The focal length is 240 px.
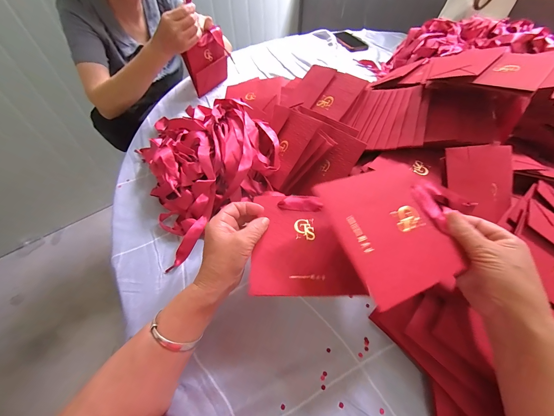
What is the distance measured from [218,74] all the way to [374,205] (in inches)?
26.77

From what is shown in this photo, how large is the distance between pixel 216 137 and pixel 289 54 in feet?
2.165

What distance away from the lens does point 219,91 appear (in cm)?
74.9

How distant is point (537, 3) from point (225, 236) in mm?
1385

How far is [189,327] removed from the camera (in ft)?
0.869

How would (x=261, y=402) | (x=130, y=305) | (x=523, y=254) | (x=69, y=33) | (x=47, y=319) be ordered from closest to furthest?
(x=523, y=254)
(x=261, y=402)
(x=130, y=305)
(x=69, y=33)
(x=47, y=319)

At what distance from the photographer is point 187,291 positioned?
0.901 ft

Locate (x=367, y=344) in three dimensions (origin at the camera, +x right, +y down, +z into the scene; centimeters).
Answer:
(12.0, 18.0, 31.9)

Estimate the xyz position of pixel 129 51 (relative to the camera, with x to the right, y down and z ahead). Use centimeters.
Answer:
(-45.5, -48.0, 74.3)

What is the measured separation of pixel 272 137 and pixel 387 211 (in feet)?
0.877

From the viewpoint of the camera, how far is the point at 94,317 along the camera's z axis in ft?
4.168

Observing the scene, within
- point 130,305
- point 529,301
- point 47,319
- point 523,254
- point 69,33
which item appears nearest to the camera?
point 529,301

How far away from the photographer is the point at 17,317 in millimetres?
1227

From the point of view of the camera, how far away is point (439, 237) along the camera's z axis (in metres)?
0.265

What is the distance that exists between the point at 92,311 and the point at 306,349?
56.53 inches

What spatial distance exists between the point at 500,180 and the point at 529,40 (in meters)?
0.487

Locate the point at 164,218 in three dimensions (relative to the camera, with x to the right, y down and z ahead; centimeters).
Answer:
(-20.2, 1.9, 43.3)

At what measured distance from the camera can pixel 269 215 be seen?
1.077 ft

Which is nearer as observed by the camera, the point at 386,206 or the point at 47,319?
the point at 386,206

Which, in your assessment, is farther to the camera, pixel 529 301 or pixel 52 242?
pixel 52 242

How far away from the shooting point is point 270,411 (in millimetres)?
279

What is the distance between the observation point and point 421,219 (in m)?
0.271

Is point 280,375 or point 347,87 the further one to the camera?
point 347,87
